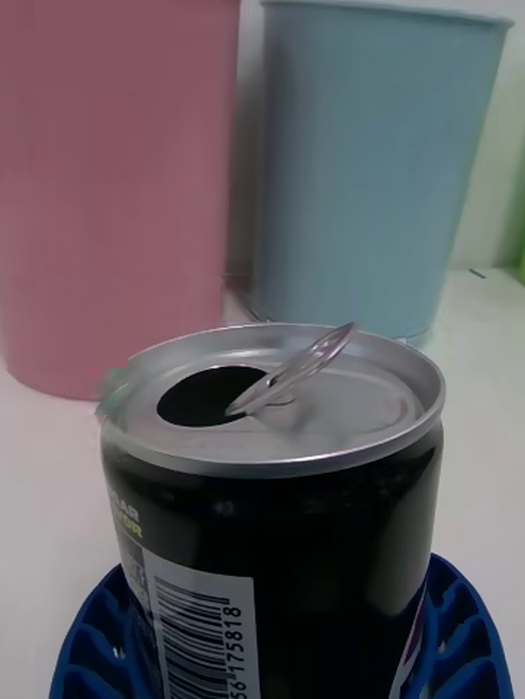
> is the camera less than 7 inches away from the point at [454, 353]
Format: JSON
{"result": false}
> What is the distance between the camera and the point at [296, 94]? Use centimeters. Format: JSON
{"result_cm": 35}
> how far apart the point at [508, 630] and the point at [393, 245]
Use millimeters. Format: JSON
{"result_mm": 241}
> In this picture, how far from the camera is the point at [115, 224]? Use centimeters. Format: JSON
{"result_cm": 30}
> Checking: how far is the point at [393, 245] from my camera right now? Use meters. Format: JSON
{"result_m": 0.38}
